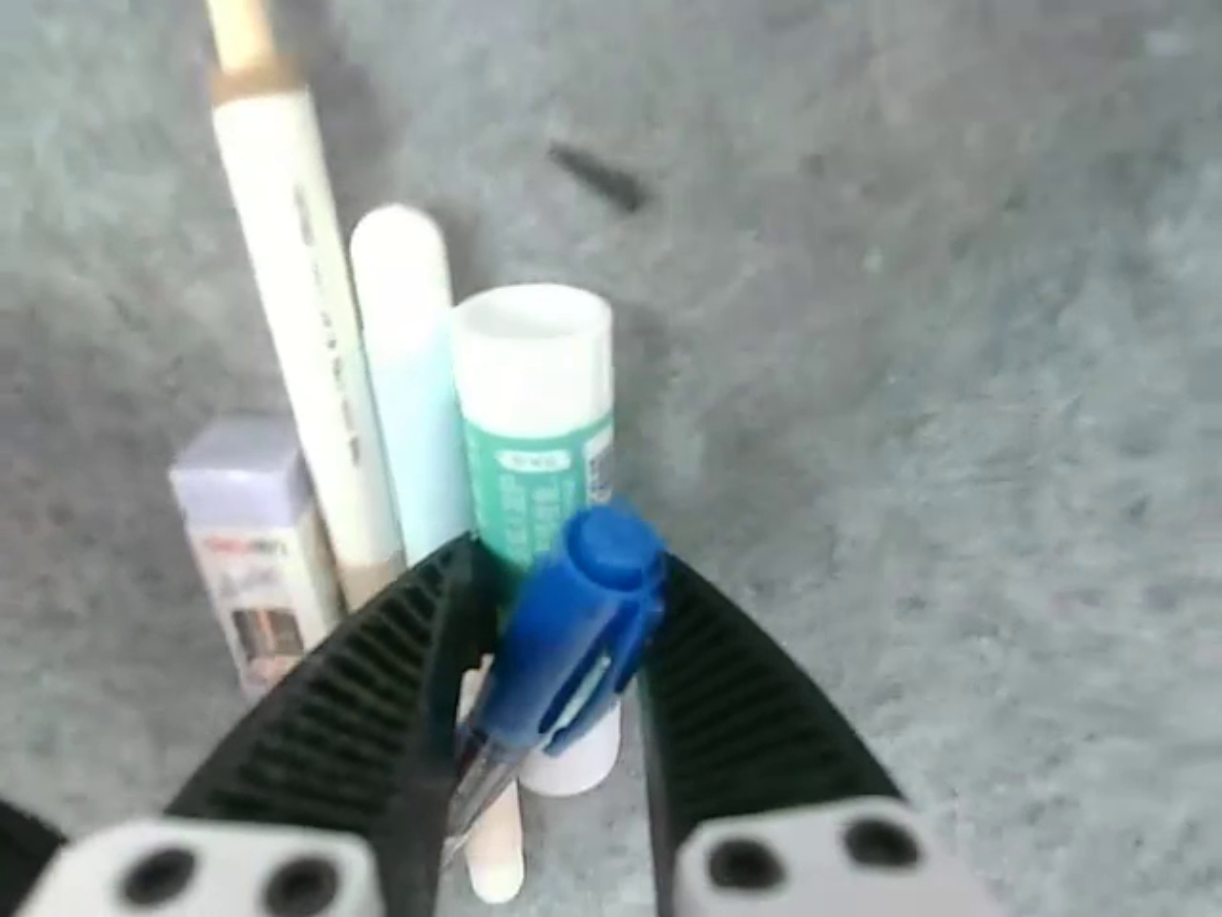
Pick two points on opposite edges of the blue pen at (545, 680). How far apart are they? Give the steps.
Real span: about 1.6 cm
Edge pixels: (494, 654), (606, 712)
Span in the image = sqrt((606 - 494)^2 + (712 - 654)^2) = 126 px
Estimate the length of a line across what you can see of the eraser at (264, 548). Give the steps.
Real span: about 1.9 cm
Edge pixels: (199, 569), (323, 530)
Span in the image = sqrt((323 - 199)^2 + (569 - 530)^2) = 130 px
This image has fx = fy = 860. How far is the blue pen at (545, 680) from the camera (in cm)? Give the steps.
Distance from the camera = focal length * real span / span in the image = 860 * 1.6 / 126 = 10.9 cm
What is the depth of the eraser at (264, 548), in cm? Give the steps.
Distance from the camera = focal length * real span / span in the image = 860 * 1.9 / 130 = 12.6 cm
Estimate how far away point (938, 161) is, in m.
0.099
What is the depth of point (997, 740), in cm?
15.2
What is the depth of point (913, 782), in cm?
15.9
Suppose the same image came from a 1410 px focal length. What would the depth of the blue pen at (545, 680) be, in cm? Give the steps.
Distance from the camera = focal length * real span / span in the image = 1410 * 1.6 / 126 = 17.9 cm
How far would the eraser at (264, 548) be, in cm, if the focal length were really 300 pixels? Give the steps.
Distance from the camera = focal length * real span / span in the image = 300 * 1.9 / 130 = 4.4 cm
